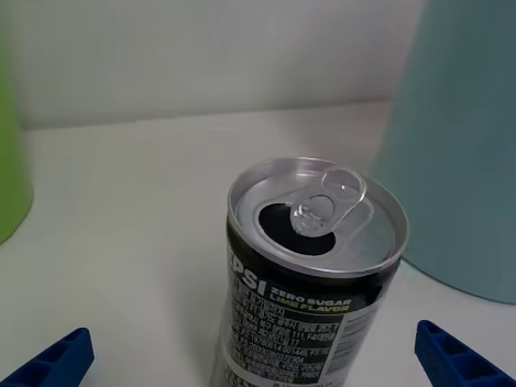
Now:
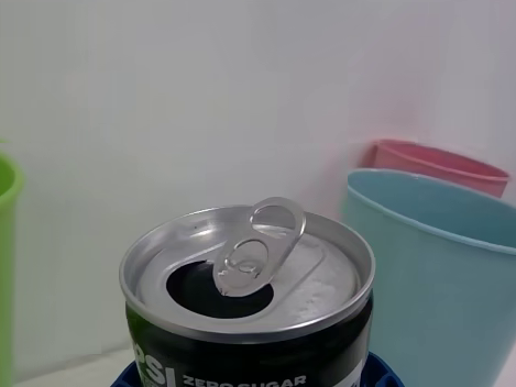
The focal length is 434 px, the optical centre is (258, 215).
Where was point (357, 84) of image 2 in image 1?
out of view
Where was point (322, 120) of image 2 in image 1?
out of view
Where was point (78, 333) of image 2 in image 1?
[128, 83]
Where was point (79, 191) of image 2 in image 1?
out of view
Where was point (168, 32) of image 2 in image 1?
out of view
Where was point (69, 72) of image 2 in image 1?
out of view
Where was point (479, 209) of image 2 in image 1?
out of view
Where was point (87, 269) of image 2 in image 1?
out of view
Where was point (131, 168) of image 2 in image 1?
out of view
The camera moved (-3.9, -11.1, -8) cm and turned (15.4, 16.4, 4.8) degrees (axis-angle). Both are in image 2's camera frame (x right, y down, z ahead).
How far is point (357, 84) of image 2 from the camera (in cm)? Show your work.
Same point in image 1: out of view, so can't triangulate
Depth by eye ≈ 50.8 cm
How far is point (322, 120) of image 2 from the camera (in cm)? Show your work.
Same point in image 1: out of view, so can't triangulate
Depth by eye ≈ 49.4 cm
